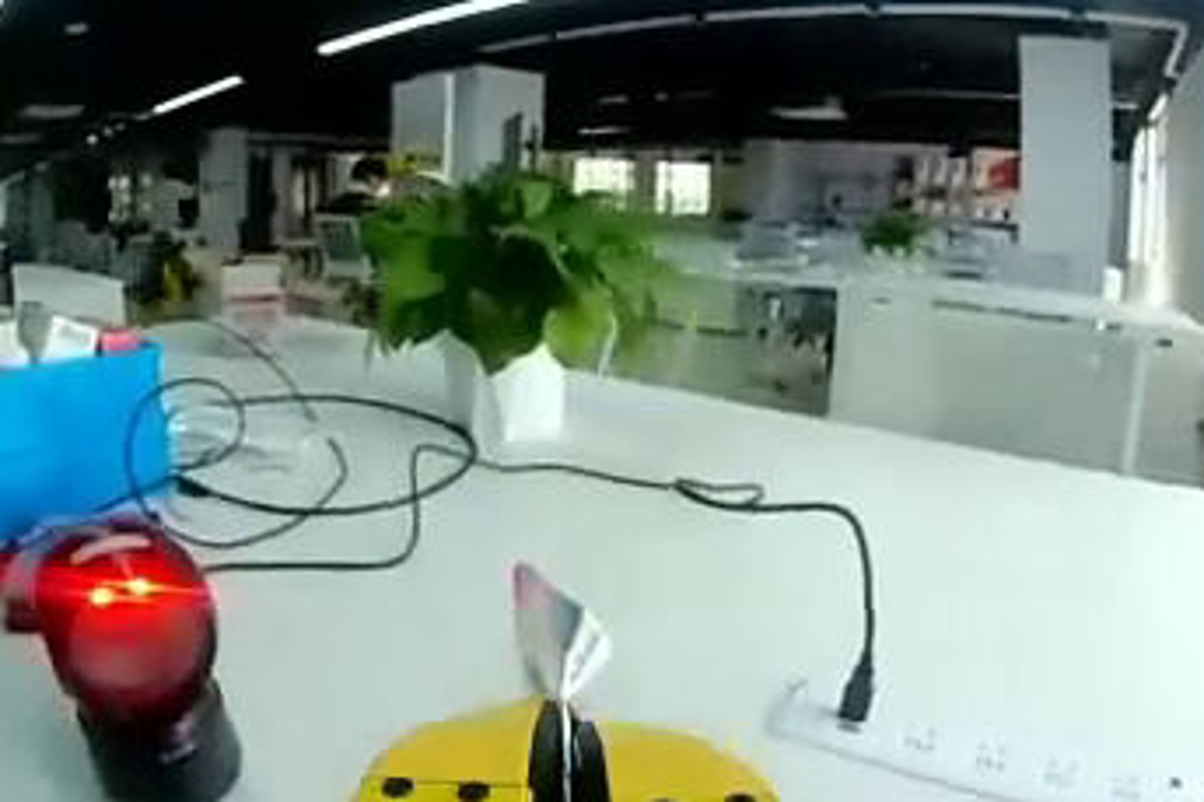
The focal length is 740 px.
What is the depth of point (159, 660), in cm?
26.1
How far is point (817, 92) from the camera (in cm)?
501.7
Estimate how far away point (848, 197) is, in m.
5.073
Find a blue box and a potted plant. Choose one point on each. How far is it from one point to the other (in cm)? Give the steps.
Blue box: at (33, 436), depth ≈ 48.5 cm
Potted plant: at (505, 267), depth ≈ 74.2 cm
Gap across the image ≈ 41.0 cm
Depth gap = 74.2 - 48.5 = 25.7 cm
Straight-line distance = sqrt(gap across the image^2 + depth gap^2) = sqrt(41.0^2 + 25.7^2) = 48.4 cm
